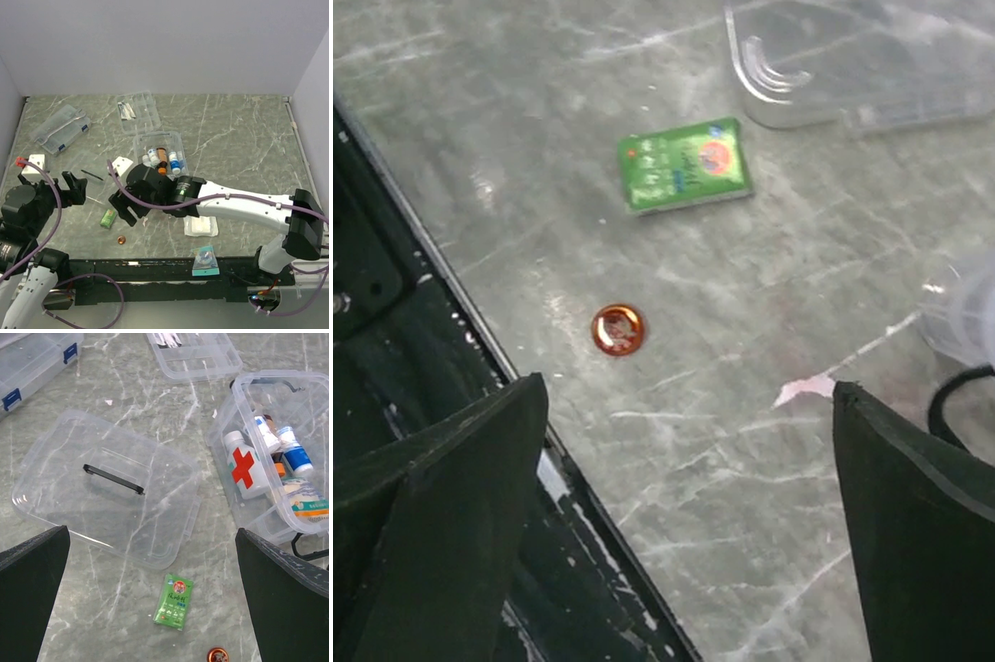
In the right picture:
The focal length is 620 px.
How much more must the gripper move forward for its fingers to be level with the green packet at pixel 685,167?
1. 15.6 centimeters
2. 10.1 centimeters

1

